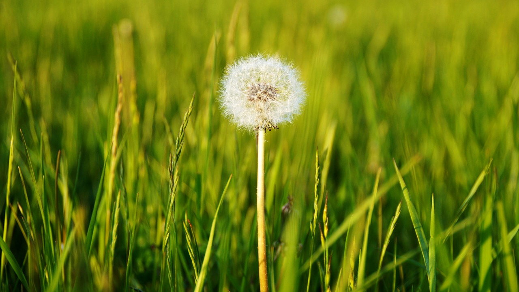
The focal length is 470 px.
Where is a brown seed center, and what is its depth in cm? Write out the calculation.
Pixel: (261, 92)
Edges: (247, 92), (277, 92)
Apparent size = 277 - 247 = 30 px
Physical size ≈ 1.5 cm
Distance from the camera = focal length × physical size / apparent size = 470 × 1.5 / 30 = 23.5 cm
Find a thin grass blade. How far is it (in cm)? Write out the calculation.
Pixel: (414, 219)
Edges: (394, 160), (428, 270)
Apparent size = √((428 - 394)² + (270 - 160)²) = 115 px
Physical size ≈ 5.7 cm
Distance from the camera = focal length × physical size / apparent size = 470 × 5.7 / 115 = 23.3 cm
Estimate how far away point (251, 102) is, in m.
0.232
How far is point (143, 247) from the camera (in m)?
0.324
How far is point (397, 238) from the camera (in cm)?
34.7
